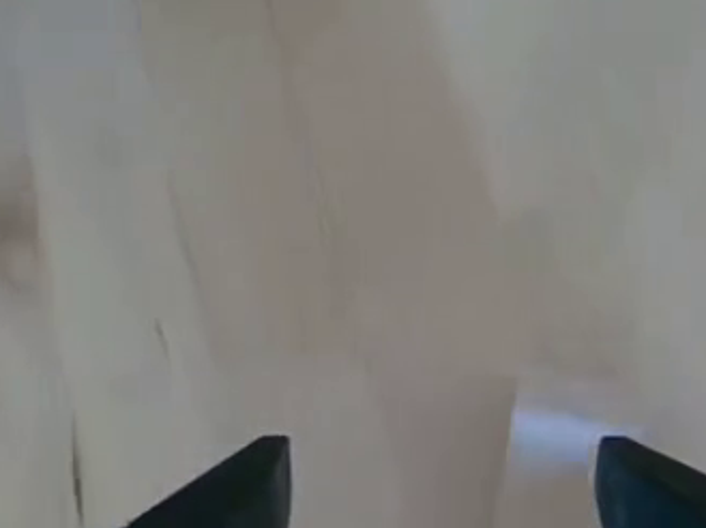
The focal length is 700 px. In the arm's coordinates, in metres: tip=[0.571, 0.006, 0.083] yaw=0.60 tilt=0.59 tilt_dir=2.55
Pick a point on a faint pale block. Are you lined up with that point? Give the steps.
Faint pale block: pixel (539, 526)
Spot straight below the gripper: (494, 472)
Gap right in the picture: about 0.011 m
Gap up in the picture: about -0.015 m
Picture right, in the arm's axes = (cos(yaw), sin(yaw)) = (cos(0.60), sin(0.60)) = (0.825, 0.565)
Picture up, in the arm's axes = (-sin(yaw), cos(yaw)) = (-0.565, 0.825)
Move = gap right * picture right + gap up * picture up = 0.011 * (0.825, 0.565) + (-0.015) * (-0.565, 0.825) = (0.018, -0.006) m
New position = tip + move = (0.571, 0.006) + (0.018, -0.006) = (0.589, 0.000) m
Length of the move = sqrt(0.018^2 + (-0.006)^2) = 0.019 m
Lined up (within 0.02 m)? 0.019 < 0.02, so yes
